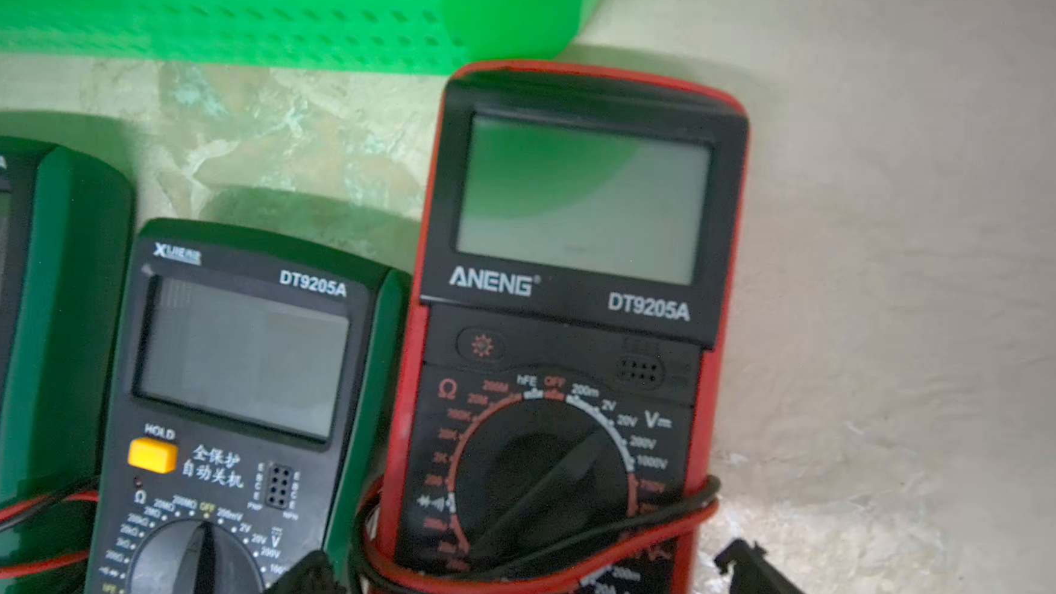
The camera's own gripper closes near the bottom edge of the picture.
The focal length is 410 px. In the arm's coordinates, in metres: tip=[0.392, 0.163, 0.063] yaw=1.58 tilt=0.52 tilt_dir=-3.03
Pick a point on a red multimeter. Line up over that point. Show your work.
Red multimeter: pixel (560, 380)
Where the gripper would land: (533, 573)
Gap right in the image ≈ 0.006 m
Gap up in the image ≈ 0.043 m
Image right, in the arm's axes = (cos(yaw), sin(yaw)) = (cos(1.58), sin(1.58)) = (-0.009, 1.000)
Image up, in the arm's axes = (-sin(yaw), cos(yaw)) = (-1.000, -0.009)
Move = gap right · image right + gap up · image up = 0.006 · (-0.009, 1.000) + 0.043 · (-1.000, -0.009) = (-0.043, 0.006) m
Goal = tip + move = (0.392, 0.163) + (-0.043, 0.006) = (0.349, 0.169) m
Length of the move = √((-0.043)² + 0.006²) = 0.043 m
Lined up already (within 0.02 m)? 0.043 ≥ 0.02, so no
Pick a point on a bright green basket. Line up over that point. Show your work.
Bright green basket: pixel (323, 28)
Where the gripper would land: (533, 573)
Gap right in the image ≈ -0.063 m
Gap up in the image ≈ 0.139 m
Image right, in the arm's axes = (cos(yaw), sin(yaw)) = (cos(1.58), sin(1.58)) = (-0.009, 1.000)
Image up, in the arm's axes = (-sin(yaw), cos(yaw)) = (-1.000, -0.009)
Move = gap right · image right + gap up · image up = -0.063 · (-0.009, 1.000) + 0.139 · (-1.000, -0.009) = (-0.138, -0.064) m
Goal = tip + move = (0.392, 0.163) + (-0.138, -0.064) = (0.254, 0.099) m
Length of the move = √((-0.138)² + (-0.064)²) = 0.152 m
Lined up already (within 0.02 m)? 0.152 ≥ 0.02, so no
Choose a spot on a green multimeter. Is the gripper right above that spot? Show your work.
Green multimeter: pixel (254, 369)
Where the gripper would land: (533, 573)
Gap right in the image ≈ -0.085 m
Gap up in the image ≈ 0.046 m
Image right, in the arm's axes = (cos(yaw), sin(yaw)) = (cos(1.58), sin(1.58)) = (-0.009, 1.000)
Image up, in the arm's axes = (-sin(yaw), cos(yaw)) = (-1.000, -0.009)
Move = gap right · image right + gap up · image up = -0.085 · (-0.009, 1.000) + 0.046 · (-1.000, -0.009) = (-0.045, -0.085) m
Goal = tip + move = (0.392, 0.163) + (-0.045, -0.085) = (0.347, 0.078) m
Length of the move = √((-0.045)² + (-0.085)²) = 0.096 m
Lined up (within 0.02 m)? 0.096 ≥ 0.02, so no
